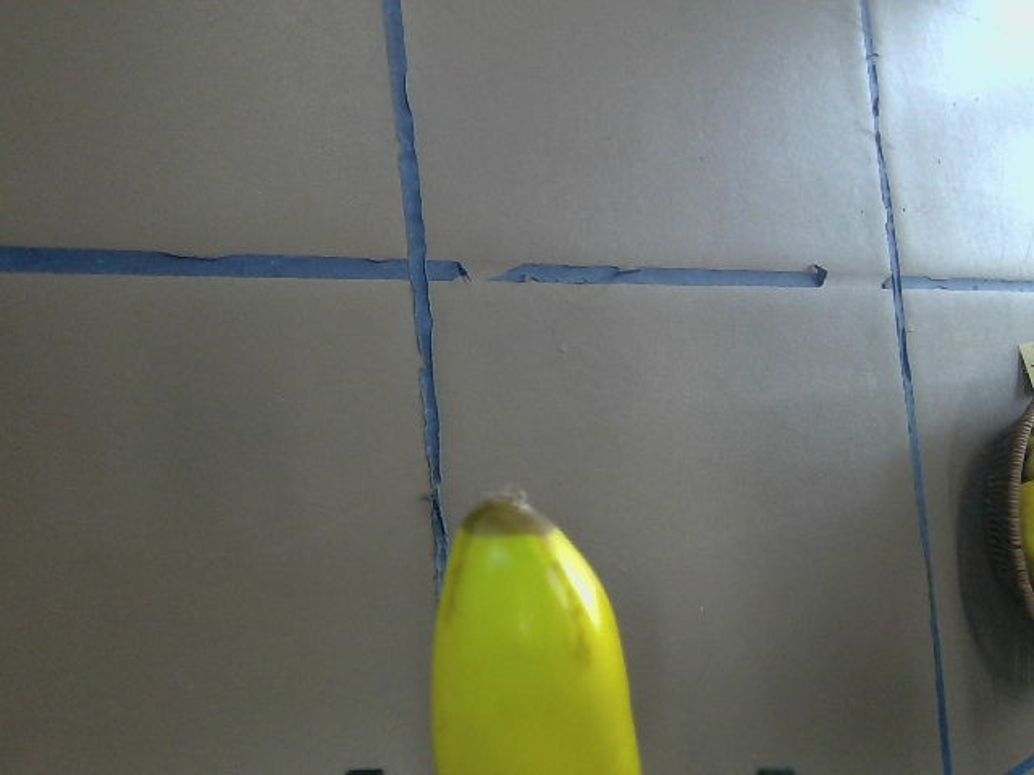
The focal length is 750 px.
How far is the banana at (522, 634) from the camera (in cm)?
13.6
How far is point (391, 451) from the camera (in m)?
0.350
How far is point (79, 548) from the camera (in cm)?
28.3
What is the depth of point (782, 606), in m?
0.478
